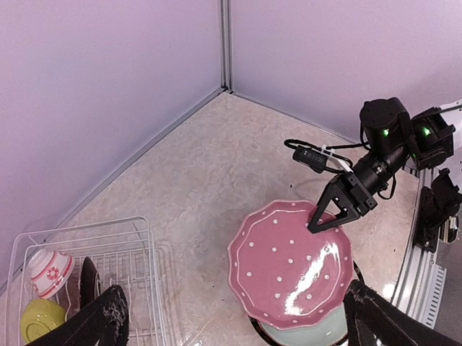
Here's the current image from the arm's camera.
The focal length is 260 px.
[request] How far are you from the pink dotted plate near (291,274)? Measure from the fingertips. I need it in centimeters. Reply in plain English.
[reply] The fingertips are 28.7 cm from the pink dotted plate near (291,274).
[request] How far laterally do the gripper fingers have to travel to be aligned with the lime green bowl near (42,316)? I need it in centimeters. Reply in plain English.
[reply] About 31.7 cm to the left.
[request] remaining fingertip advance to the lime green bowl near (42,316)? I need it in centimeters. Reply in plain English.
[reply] Estimated 9.9 cm.
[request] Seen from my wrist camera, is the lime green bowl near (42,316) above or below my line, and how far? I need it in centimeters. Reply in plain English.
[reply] Looks like 25.8 cm down.
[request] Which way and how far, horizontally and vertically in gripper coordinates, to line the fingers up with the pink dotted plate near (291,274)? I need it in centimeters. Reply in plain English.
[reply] To line the gripper up with the pink dotted plate near (291,274) in its own frame, it should move 8.7 cm to the right and 20.0 cm down.
